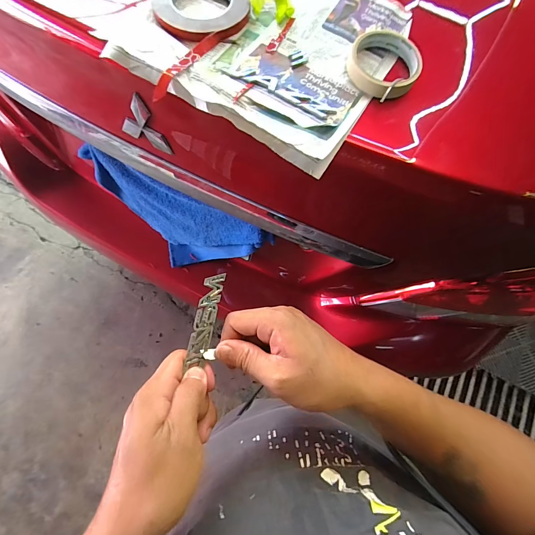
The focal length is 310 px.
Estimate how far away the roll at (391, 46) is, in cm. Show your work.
Edge pixels: (345, 65), (423, 65)
True size ≈ 9.8 cm
Size in pixels = 423 - 345 = 78 px
Distance = focal length * true size / size in pixels = 310 * 9.8 / 78 = 38.9 cm
